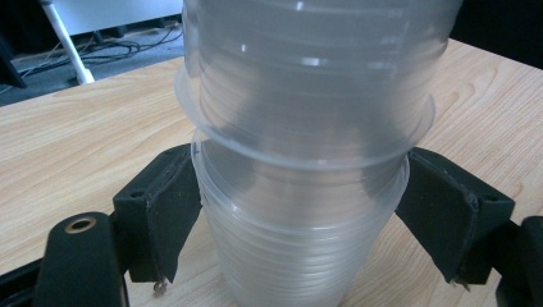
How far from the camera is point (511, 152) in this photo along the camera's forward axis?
0.232m

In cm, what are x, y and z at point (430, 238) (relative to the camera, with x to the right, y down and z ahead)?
(4.7, 2.5, 8.1)

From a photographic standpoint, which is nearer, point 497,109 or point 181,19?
point 497,109

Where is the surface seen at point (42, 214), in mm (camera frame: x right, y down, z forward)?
(-152, 40, 183)

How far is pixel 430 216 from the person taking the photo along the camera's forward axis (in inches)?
3.18

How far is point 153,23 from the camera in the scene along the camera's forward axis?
1.896 meters

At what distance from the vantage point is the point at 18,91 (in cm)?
137.5

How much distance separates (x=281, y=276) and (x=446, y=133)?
0.730 feet

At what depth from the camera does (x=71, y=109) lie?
0.269 meters

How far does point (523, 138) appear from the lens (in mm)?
245

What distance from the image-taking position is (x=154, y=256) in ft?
0.223

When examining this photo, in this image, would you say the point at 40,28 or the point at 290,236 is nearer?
the point at 290,236

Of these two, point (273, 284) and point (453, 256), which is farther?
point (273, 284)

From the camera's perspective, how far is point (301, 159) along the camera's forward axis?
77 mm

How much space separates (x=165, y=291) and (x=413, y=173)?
0.137 metres

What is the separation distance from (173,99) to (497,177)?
29.2 centimetres

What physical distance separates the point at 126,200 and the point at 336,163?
54mm

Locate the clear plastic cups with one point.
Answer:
(301, 192)
